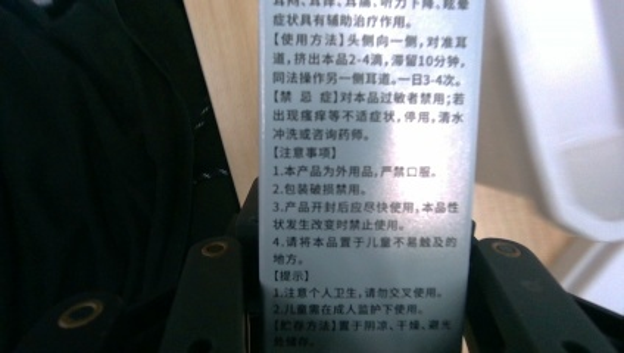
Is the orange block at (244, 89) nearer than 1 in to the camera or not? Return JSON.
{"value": null}
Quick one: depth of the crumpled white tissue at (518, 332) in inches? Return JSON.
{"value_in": null}
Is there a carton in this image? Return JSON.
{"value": true}
